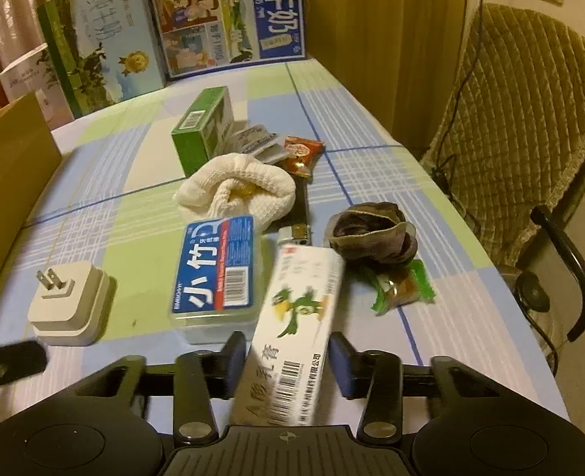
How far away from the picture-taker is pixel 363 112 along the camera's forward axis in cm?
38.8

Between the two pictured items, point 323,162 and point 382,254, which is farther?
point 323,162

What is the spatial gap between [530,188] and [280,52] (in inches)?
22.59

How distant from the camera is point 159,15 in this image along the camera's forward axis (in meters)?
0.447

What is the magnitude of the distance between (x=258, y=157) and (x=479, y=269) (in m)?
0.209

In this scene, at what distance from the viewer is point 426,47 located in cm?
67.8

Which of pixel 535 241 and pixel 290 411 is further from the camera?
pixel 535 241

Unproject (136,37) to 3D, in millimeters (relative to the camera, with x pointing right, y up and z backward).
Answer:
(-278, 371, -436)

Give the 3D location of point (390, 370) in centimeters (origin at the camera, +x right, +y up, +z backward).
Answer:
(2.8, -3.7, -8.0)

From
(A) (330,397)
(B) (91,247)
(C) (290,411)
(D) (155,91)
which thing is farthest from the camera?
(D) (155,91)

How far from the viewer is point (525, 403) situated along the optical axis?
0.053 meters

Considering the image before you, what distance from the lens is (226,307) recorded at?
0.550 ft

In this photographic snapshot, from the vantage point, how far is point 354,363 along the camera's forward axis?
9.2 cm

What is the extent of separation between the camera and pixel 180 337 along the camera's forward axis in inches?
7.49

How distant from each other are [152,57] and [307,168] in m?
0.429

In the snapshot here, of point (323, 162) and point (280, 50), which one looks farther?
point (280, 50)

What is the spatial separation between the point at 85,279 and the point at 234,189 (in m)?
0.130

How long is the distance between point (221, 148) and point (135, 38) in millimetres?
365

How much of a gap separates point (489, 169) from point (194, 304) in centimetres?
72.5

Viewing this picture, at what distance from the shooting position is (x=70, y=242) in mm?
264

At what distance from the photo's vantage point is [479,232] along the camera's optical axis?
26.40 inches

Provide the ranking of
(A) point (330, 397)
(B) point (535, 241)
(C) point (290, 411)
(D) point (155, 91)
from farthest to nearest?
(B) point (535, 241) → (D) point (155, 91) → (A) point (330, 397) → (C) point (290, 411)

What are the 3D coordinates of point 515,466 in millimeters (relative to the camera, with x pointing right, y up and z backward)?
(42, -41, -35)
